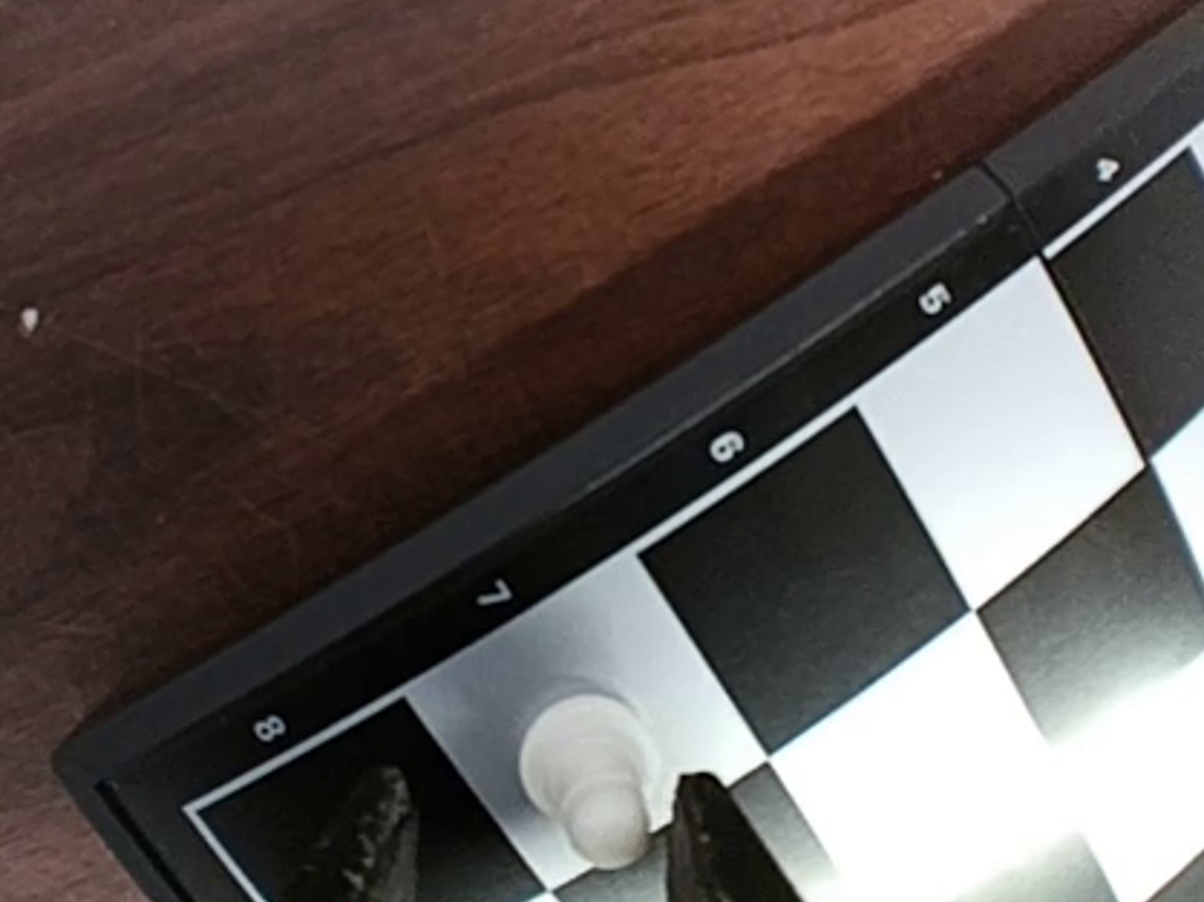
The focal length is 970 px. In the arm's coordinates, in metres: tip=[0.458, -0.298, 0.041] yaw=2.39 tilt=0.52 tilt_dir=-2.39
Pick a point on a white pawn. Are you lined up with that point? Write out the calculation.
White pawn: pixel (577, 770)
Going straight down, the gripper lands at: (539, 794)
Gap right in the image ≈ 0.004 m
Gap up in the image ≈ 0.003 m
Image right, in the arm's axes = (cos(yaw), sin(yaw)) = (cos(2.39), sin(2.39)) = (-0.731, 0.683)
Image up, in the arm's axes = (-sin(yaw), cos(yaw)) = (-0.683, -0.731)
Move = gap right · image right + gap up · image up = 0.004 · (-0.731, 0.683) + 0.003 · (-0.683, -0.731) = (-0.005, 0.001) m
Goal = tip + move = (0.458, -0.298) + (-0.005, 0.001) = (0.453, -0.297) m
Length of the move = √((-0.005)² + 0.001²) = 0.005 m
Lined up (within 0.02 m)? 0.005 < 0.02, so yes
